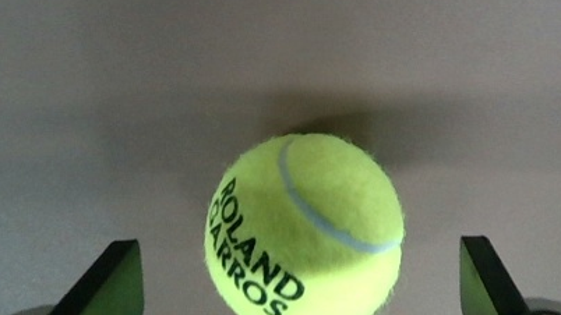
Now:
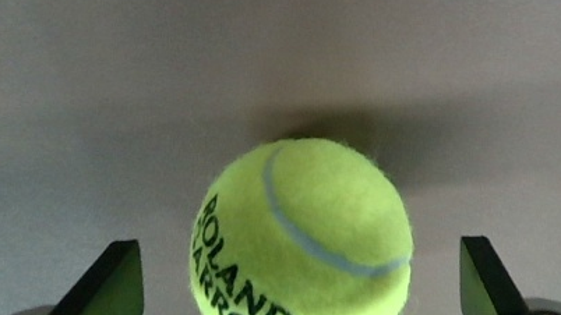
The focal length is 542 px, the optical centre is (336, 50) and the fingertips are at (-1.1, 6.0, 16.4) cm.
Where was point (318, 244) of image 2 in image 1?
[328, 221]
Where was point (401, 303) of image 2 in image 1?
[393, 280]
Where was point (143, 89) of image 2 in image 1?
[163, 83]
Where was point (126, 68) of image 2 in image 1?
[148, 64]
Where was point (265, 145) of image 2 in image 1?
[277, 137]
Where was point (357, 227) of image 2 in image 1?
[361, 210]
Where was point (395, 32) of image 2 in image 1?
[397, 42]
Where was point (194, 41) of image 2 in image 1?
[215, 41]
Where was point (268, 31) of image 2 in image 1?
[283, 35]
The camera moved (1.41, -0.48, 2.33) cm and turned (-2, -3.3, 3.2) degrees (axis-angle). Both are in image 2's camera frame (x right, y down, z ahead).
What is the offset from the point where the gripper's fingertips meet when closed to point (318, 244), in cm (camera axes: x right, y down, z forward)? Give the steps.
Match in image 1: (328, 221)
Lens distortion: small
With the camera's turn undone = (328, 221) rotated by (2, 3.3, -3.2) degrees = (368, 200)
Parallax in x = 368 - 318 = 50 px
Pixels from centre = 368 - 336 = 32 px
Depth = (focal length × move right - pixels from centre × move ahead) / parallax = (542 × 1.41 - 32 × 2.33) / 50 = (764.22 - 74.56) / 50 = 689.66 / 50 = 13.8 cm
Right of the camera = (x - centre x) × depth / focal length = (318 - 336) × 13.8 / 542 = -0.5 cm
Down from the camera = (y - centre y) × depth / focal length = (244 - 50) × 13.8 / 542 = 4.9 cm
Offset = (right, down, depth) - fingertips = (-0.5, 4.9, 13.8) - (-1.1, 6.0, 16.4) = (0.6, -1.1, -2.6) cm
Between the fingers? maybe
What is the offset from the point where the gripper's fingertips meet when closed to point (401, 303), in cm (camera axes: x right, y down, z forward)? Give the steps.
Match in image 1: (393, 280)
Lens distortion: small
With the camera's turn undone = (393, 280) rotated by (2, 3.3, -3.2) degrees = (436, 255)
Parallax in y = 255 - 303 = -48 px
Pixels from centre = 255 - 50 = 205 px
Depth = (focal length × move down - pixels from centre × move ahead) / parallax = (542 × (-0.48) - 205 × 2.33) / (-48) = (-260.16 - 477.65) / (-48) = -737.81 / (-48) = 15.4 cm
Right of the camera = (x - centre x) × depth / focal length = (401 - 336) × 15.4 / 542 = 1.8 cm
Down from the camera = (y - centre y) × depth / focal length = (303 - 50) × 15.4 / 542 = 7.2 cm
Offset = (right, down, depth) - fingertips = (1.8, 7.2, 15.4) - (-1.1, 6.0, 16.4) = (2.9, 1.2, -1.0) cm
Between the fingers? maybe
